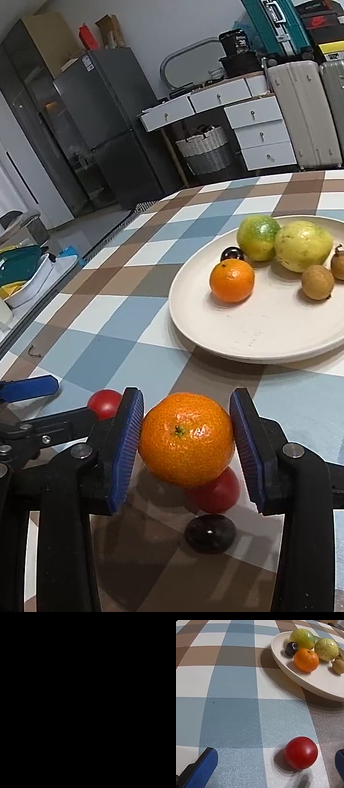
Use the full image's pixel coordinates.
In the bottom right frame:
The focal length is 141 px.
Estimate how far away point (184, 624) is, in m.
0.292
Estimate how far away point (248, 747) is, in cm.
14.1
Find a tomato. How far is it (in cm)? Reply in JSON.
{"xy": [300, 756], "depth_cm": 12.1}
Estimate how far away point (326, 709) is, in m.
0.197
